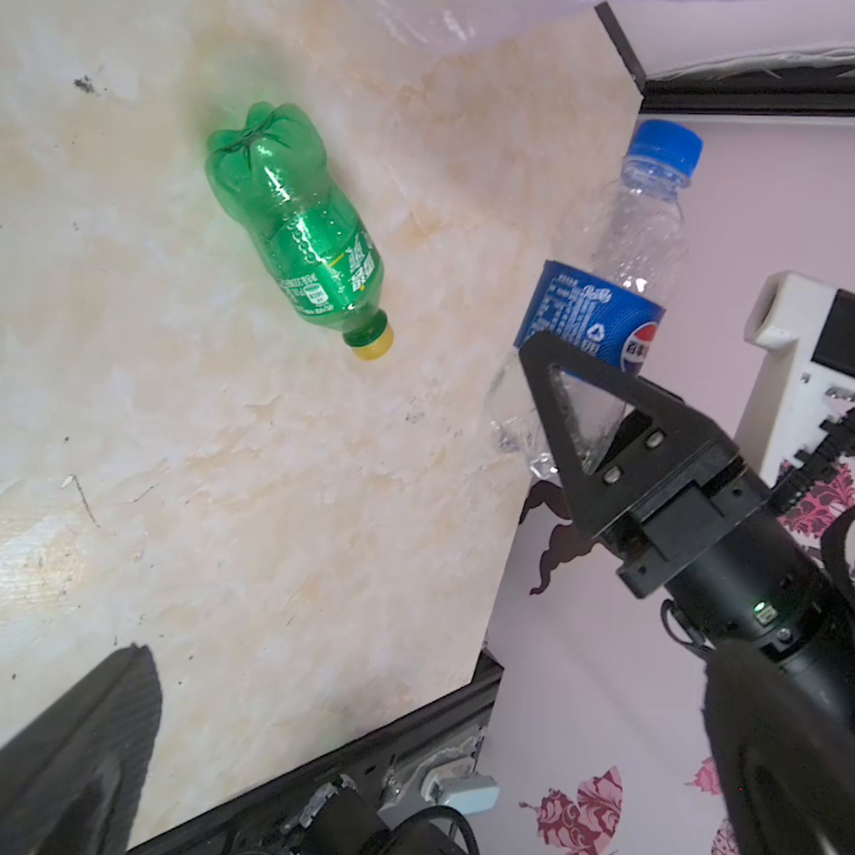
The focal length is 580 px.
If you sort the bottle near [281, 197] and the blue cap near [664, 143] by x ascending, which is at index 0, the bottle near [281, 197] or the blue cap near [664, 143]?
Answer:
the bottle
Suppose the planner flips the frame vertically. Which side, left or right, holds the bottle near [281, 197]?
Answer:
left
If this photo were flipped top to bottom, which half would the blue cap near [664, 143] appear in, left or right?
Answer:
right
